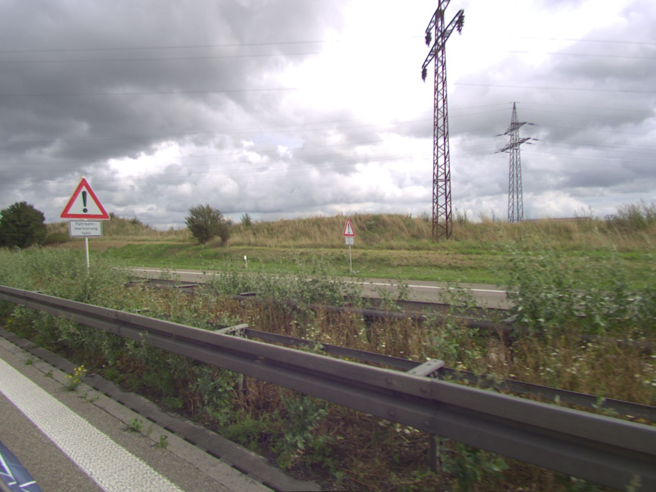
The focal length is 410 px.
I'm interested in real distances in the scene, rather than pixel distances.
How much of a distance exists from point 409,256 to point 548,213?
1055cm

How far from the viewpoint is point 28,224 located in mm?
77987

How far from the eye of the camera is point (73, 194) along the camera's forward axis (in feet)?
32.7

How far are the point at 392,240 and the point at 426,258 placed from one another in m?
8.29

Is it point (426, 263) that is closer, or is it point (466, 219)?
point (426, 263)

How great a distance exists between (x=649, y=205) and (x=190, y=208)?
3265cm

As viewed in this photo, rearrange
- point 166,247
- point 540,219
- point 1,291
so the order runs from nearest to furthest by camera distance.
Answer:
point 1,291
point 540,219
point 166,247

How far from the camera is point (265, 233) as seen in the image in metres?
39.1

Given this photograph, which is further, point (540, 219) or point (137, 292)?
point (540, 219)

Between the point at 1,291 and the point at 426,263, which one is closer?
the point at 1,291

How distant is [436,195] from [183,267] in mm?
18240

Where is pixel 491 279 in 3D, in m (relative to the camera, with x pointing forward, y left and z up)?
(16.06, -6.38, -1.28)

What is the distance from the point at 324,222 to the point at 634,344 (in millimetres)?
32658

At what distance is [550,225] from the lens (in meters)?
25.1

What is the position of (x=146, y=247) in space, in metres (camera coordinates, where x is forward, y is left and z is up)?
(41.93, 18.72, -0.15)

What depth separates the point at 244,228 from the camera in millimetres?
43460

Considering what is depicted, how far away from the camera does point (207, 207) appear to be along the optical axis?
36.2m

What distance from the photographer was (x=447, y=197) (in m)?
25.7

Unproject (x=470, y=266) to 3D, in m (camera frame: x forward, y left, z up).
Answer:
(18.92, -6.52, -0.91)

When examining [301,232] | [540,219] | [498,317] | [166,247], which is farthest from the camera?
[166,247]

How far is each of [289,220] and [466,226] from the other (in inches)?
695

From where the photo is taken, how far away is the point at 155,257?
124 feet

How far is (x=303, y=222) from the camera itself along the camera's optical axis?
38.5 meters
